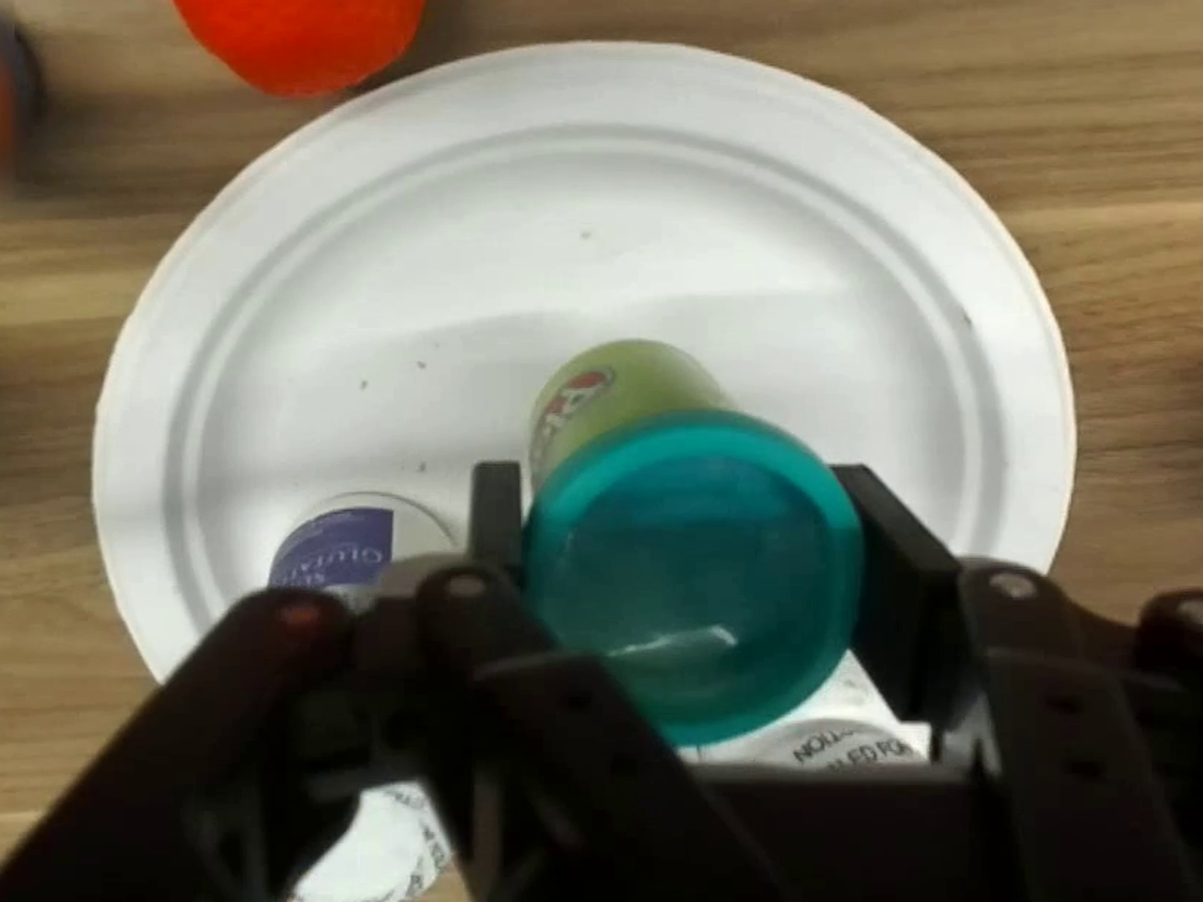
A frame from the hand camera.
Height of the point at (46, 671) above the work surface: 0.0 cm
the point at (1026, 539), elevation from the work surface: 1.8 cm
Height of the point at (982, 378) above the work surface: 1.6 cm
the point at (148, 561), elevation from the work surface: 1.9 cm
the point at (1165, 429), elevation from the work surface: 0.0 cm
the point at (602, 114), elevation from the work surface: 1.6 cm
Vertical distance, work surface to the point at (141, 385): 1.5 cm
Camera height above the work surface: 22.3 cm
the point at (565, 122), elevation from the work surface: 1.6 cm
